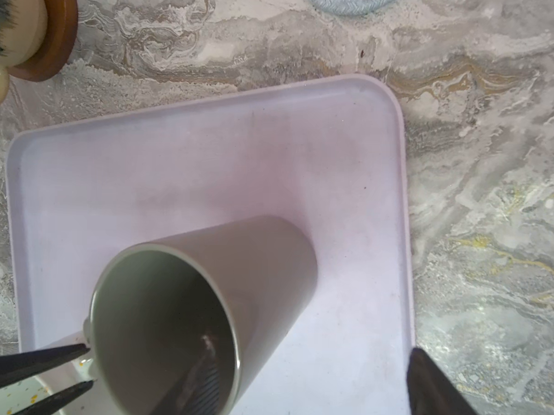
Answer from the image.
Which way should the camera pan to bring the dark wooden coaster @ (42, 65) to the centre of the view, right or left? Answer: left
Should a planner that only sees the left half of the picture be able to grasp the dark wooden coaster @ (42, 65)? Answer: yes
